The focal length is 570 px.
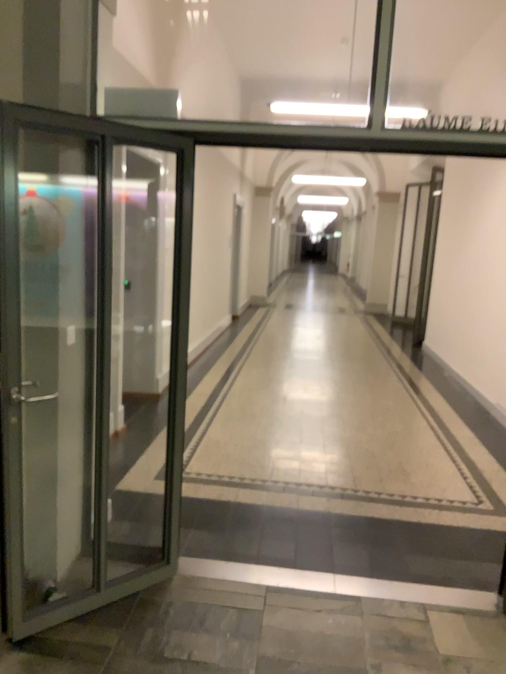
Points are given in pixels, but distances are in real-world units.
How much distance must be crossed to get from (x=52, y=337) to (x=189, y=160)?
0.99 m

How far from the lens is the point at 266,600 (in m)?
2.65

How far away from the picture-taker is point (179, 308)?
264 centimetres

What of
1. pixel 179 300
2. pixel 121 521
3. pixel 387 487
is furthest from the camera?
pixel 387 487

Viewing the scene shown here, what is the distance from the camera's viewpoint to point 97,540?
2.51 m

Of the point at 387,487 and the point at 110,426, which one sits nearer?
the point at 110,426

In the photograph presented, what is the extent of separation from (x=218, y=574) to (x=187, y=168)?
6.43 ft

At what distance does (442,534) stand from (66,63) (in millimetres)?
3183

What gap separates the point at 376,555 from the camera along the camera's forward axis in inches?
121

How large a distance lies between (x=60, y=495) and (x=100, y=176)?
4.86 feet

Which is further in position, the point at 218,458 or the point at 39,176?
the point at 218,458

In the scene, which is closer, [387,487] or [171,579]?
[171,579]

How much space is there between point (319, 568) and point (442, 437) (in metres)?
2.39

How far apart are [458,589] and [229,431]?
7.79 feet

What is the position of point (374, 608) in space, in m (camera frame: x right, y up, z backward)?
(0.57, -1.30, -2.63)

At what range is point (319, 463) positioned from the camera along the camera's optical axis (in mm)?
4297

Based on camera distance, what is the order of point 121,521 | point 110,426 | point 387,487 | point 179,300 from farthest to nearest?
point 387,487
point 121,521
point 179,300
point 110,426

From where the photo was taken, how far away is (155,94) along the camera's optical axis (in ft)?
9.18

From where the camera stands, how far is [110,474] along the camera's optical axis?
131 inches

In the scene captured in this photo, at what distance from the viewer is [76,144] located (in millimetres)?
2414

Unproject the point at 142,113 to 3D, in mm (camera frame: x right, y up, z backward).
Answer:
(-513, 1014, -2652)

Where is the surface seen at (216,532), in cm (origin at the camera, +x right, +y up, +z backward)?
(-20, -115, -323)

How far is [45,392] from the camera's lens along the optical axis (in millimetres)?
2492
